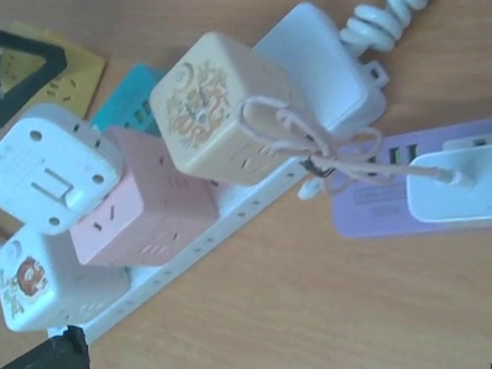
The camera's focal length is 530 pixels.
**Which side of the frame, right or left, would you cut away to lose the white charger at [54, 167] while keeping the purple power strip?**
left

**In a frame centered on the white charger with image x pointing right, is the x coordinate of the purple power strip positive or negative?**
positive

